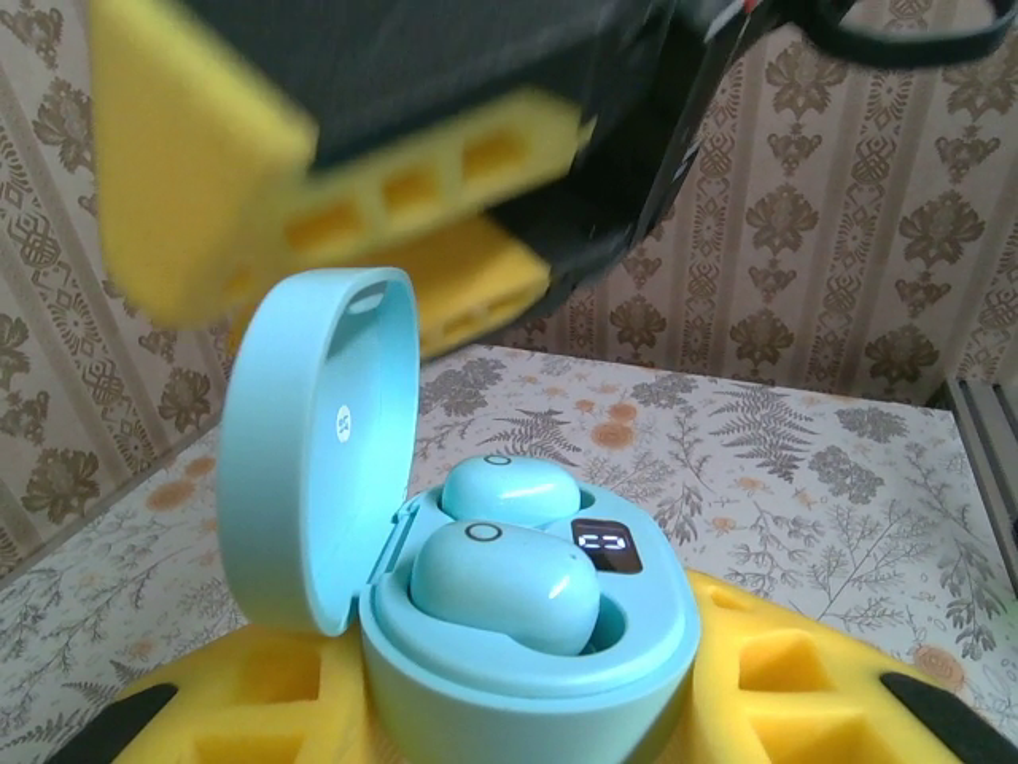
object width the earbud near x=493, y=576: 1.0 cm.
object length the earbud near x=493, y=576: 1.9 cm.
